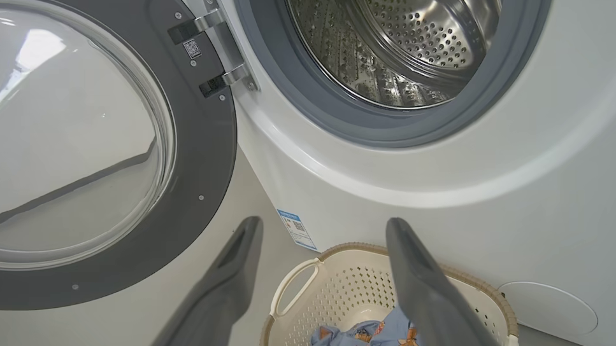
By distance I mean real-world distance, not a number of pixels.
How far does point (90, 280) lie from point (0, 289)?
0.307 feet

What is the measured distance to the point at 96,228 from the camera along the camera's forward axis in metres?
0.42

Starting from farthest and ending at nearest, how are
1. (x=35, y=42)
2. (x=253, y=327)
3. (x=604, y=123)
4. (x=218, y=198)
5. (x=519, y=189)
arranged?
(x=253, y=327) → (x=218, y=198) → (x=35, y=42) → (x=519, y=189) → (x=604, y=123)

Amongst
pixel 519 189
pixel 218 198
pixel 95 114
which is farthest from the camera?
pixel 218 198

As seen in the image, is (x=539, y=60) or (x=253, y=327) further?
(x=253, y=327)

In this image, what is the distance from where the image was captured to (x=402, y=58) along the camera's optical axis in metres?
0.61

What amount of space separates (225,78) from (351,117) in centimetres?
18.0

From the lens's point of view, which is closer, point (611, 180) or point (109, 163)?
point (611, 180)

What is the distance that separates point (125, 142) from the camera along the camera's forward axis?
15.76 inches

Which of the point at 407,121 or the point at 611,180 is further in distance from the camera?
the point at 407,121

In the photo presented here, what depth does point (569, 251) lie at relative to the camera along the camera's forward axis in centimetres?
29.4

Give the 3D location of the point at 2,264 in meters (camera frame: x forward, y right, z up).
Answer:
(0.369, -0.373, -0.111)

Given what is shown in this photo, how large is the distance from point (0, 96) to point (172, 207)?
22.6cm

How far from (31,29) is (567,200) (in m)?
0.55

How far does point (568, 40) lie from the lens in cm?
21.2

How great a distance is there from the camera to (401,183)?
40.3 cm

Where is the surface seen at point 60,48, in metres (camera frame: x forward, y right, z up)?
(0.338, -0.271, 0.137)

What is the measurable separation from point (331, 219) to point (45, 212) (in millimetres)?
402

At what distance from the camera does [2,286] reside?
1.198ft

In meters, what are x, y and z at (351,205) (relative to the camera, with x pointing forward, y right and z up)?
(0.472, 0.064, -0.050)

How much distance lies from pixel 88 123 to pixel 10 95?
3.14 inches

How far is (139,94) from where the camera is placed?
38.1 centimetres

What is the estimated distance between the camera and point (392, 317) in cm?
39.6
